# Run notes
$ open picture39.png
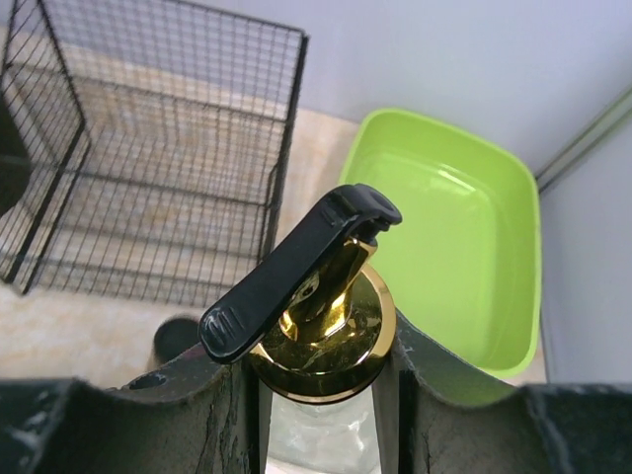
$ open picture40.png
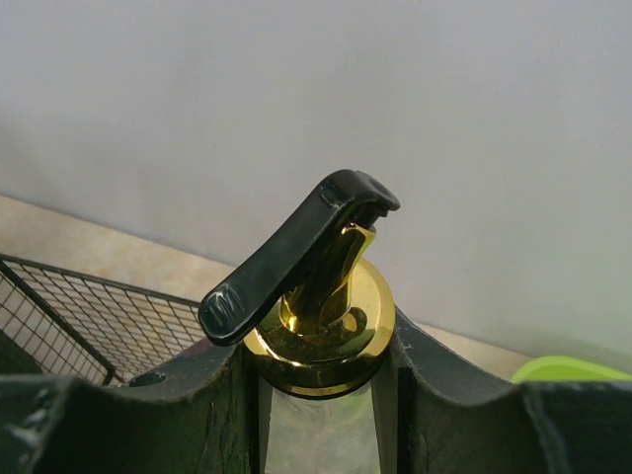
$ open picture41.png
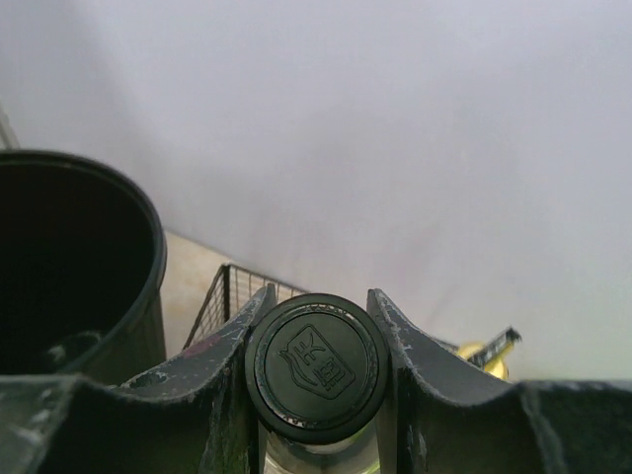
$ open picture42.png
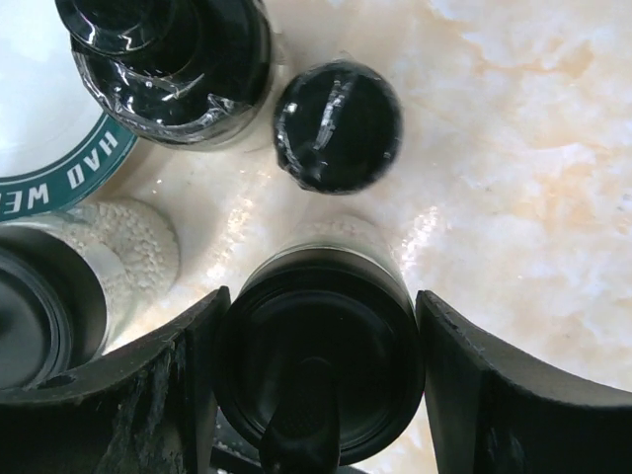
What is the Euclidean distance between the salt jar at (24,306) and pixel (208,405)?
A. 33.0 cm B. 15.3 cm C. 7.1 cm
C

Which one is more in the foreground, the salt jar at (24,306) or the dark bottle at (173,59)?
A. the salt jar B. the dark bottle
B

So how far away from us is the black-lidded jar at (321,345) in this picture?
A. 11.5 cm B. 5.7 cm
A

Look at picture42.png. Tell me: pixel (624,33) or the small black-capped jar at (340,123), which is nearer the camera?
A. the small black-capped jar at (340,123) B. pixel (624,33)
A

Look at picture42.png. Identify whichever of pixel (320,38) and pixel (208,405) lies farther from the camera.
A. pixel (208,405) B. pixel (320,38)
B

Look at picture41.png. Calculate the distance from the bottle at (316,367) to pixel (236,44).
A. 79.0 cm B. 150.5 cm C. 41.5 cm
C

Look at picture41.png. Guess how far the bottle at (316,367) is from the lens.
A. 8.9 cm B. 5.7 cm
A

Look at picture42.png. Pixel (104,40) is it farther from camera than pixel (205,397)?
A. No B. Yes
A

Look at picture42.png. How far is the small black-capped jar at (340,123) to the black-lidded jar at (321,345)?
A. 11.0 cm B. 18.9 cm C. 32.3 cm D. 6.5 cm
D

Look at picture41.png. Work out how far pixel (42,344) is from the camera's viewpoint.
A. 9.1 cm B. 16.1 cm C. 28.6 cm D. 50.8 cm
D

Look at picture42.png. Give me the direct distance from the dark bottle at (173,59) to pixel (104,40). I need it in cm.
1.8 cm

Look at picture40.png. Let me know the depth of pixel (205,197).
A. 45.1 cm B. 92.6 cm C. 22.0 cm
A

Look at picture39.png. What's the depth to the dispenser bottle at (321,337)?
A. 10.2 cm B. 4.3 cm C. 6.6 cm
A

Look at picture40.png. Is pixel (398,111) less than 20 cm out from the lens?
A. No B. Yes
A

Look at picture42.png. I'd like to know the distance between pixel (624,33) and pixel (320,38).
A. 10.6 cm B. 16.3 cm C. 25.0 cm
B

